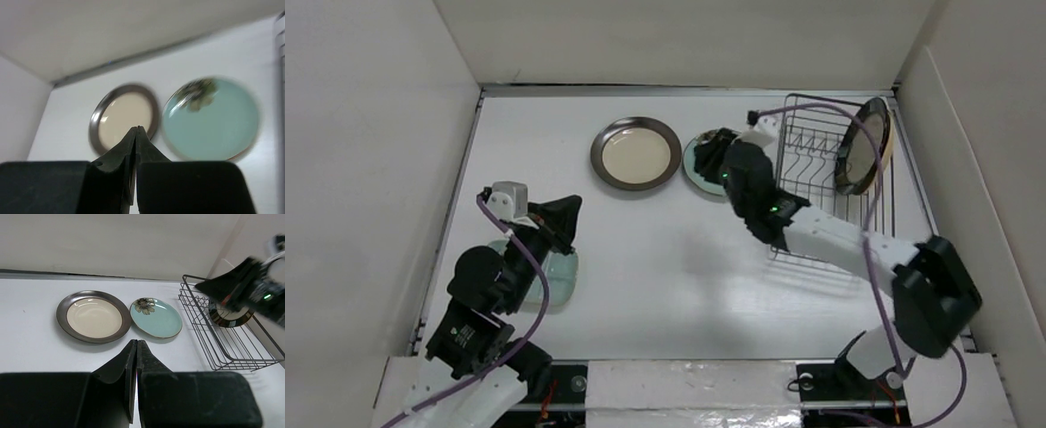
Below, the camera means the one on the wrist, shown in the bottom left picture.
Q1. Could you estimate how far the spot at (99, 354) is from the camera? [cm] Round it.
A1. approximately 48 cm

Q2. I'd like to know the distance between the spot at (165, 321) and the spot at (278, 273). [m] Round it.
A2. approximately 0.52 m

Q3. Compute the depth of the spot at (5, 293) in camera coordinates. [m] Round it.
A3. approximately 0.52 m

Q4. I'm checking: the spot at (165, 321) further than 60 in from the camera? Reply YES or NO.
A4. NO

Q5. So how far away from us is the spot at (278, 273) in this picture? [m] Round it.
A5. approximately 0.72 m

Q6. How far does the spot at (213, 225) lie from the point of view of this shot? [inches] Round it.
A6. approximately 31 in

